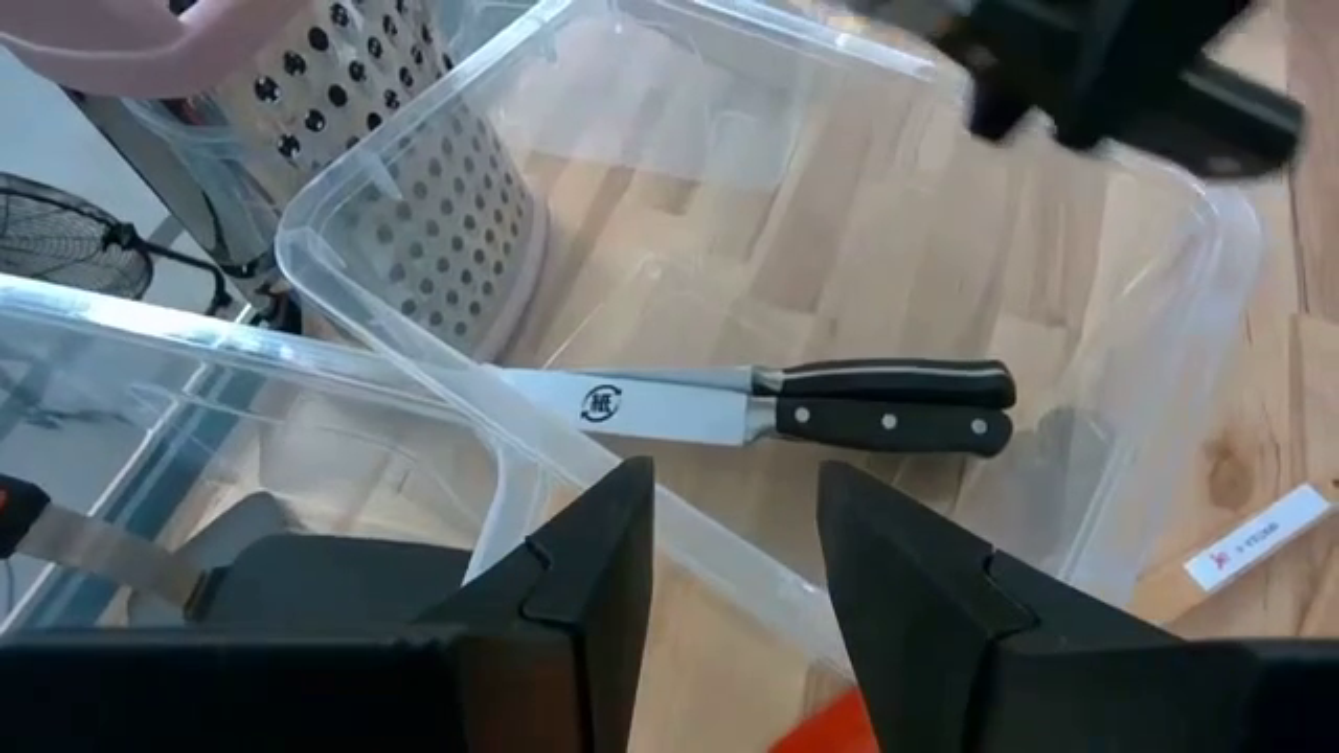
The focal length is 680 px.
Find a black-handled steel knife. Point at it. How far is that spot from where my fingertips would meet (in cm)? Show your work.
Where the fingertips would meet: pixel (737, 500), depth ≈ 11.0 cm
Black-handled steel knife: pixel (875, 404), depth ≈ 29.0 cm
Forward = object depth − fingertip depth = 29.0 − 11.0 = 18.0 cm
Right of the fingertips ≈ 7.6 cm
Down from the fingertips ≈ -1.0 cm
Total distance = √(forward² + right² + down²) = √(18.0² + 7.6² + (-1.0)²) = 19.6 cm
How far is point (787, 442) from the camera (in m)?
0.33
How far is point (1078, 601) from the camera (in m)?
0.06
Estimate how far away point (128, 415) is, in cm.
32.3
